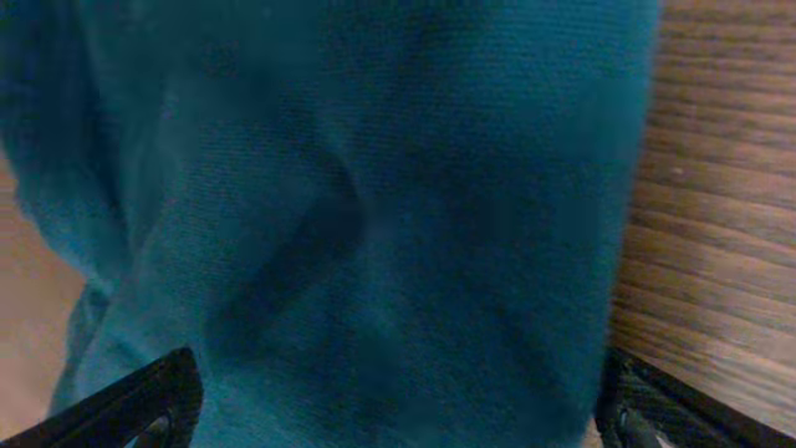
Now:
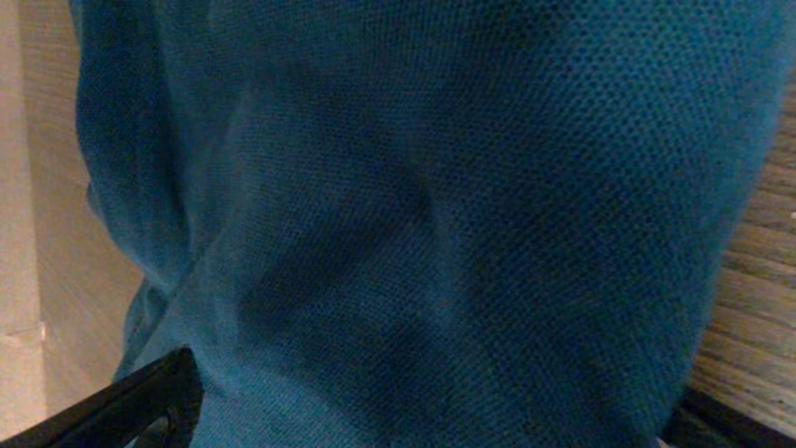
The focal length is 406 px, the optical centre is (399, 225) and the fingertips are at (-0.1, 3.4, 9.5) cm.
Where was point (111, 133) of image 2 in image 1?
[39, 128]
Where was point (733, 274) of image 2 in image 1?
[634, 228]
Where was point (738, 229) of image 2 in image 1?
[633, 187]
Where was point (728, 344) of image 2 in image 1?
[634, 292]
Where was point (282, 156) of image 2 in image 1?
[214, 145]
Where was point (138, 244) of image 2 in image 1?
[76, 243]
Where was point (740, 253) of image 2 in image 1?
[639, 208]
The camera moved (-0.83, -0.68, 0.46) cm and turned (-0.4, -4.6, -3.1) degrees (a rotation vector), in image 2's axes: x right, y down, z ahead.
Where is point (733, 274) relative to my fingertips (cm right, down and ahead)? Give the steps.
In image 1: (634, 228)
Lens distortion: small
Without the rotation = (634, 228) rotated by (0.4, 4.6, 3.1) degrees = (679, 240)
Disparity in x = 679 − 733 = -54 px
Pixels from centre = 679 − 399 = 280 px
Depth = (focal length × move right − pixels from centre × move ahead) ÷ disparity = (406 × (-0.83) − 280 × 0.46) ÷ (-54) = (-336.98 − 128.8) ÷ (-54) = -465.78 ÷ (-54) = 8.6 cm
Right of the camera = (x − centre x) × depth ÷ focal length = (733 − 399) × 8.6 ÷ 406 = 7.1 cm
Down from the camera = (y − centre y) × depth ÷ focal length = (274 − 225) × 8.6 ÷ 406 = 1.0 cm
From the fingertips = (right, down, depth) − fingertips = (7.1, 1.0, 8.6) − (-0.1, 3.4, 9.5) = (7.2, -2.4, -0.9) cm
If I closed now, would that point be between the fingertips? no
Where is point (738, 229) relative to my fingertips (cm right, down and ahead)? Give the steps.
In image 1: (633, 187)
Lens distortion: small
Without the rotation = (633, 187) rotated by (0.4, 4.6, 3.1) degrees = (681, 196)
Disparity in x = 681 − 738 = -57 px
Pixels from centre = 681 − 399 = 282 px
Depth = (focal length × move right − pixels from centre × move ahead) ÷ disparity = (406 × (-0.83) − 282 × 0.46) ÷ (-57) = (-336.98 − 129.72) ÷ (-57) = -466.7 ÷ (-57) = 8.2 cm
Right of the camera = (x − centre x) × depth ÷ focal length = (738 − 399) × 8.2 ÷ 406 = 6.8 cm
Down from the camera = (y − centre y) × depth ÷ focal length = (229 − 225) × 8.2 ÷ 406 = 0.1 cm
From the fingertips = (right, down, depth) − fingertips = (6.8, 0.1, 8.2) − (-0.1, 3.4, 9.5) = (6.9, -3.3, -1.3) cm
If I closed now, would that point be between the fingertips? no
